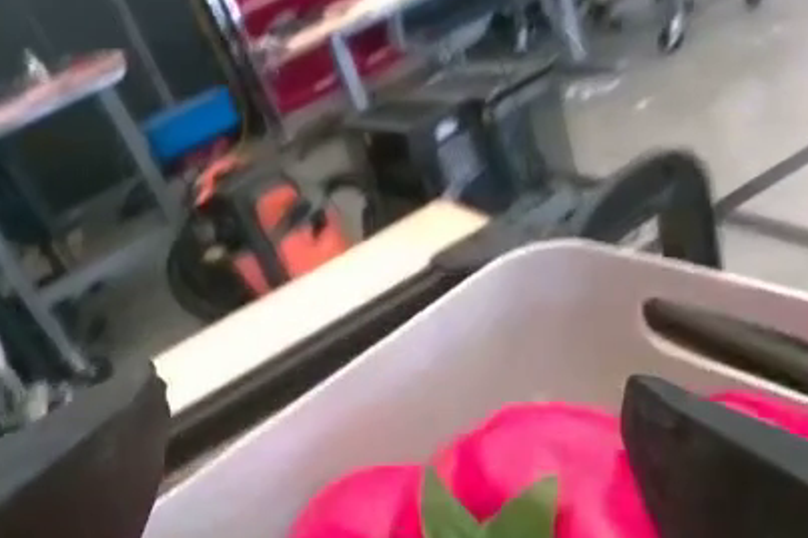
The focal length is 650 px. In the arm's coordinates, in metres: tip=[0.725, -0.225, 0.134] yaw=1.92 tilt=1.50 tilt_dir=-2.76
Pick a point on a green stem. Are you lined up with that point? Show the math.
Green stem: pixel (502, 522)
Spot straight below the gripper: (465, 510)
Error right in the image: about 0.006 m
Error up in the image: about -0.006 m
Image right, in the arm's axes = (cos(yaw), sin(yaw)) = (cos(1.92), sin(1.92)) = (-0.342, 0.940)
Image up, in the arm's axes = (-sin(yaw), cos(yaw)) = (-0.940, -0.342)
Move = error right * image right + error up * image up = 0.006 * (-0.342, 0.940) + (-0.006) * (-0.940, -0.342) = (0.004, 0.008) m
New position = tip + move = (0.725, -0.225) + (0.004, 0.008) = (0.729, -0.217) m
Length of the move = sqrt(0.004^2 + 0.008^2) = 0.009 m
Lined up (within 0.02 m)? 0.009 < 0.02, so yes
